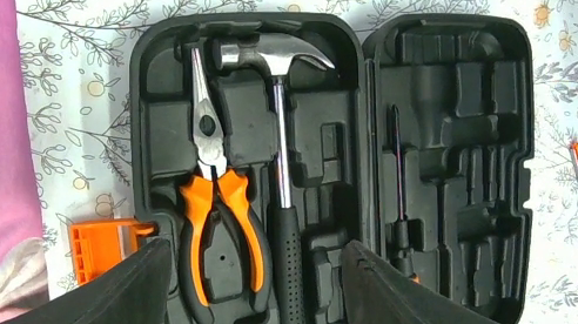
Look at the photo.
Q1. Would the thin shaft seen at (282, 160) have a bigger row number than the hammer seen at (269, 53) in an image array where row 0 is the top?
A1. yes

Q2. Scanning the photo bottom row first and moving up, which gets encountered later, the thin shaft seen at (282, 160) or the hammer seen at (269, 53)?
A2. the hammer

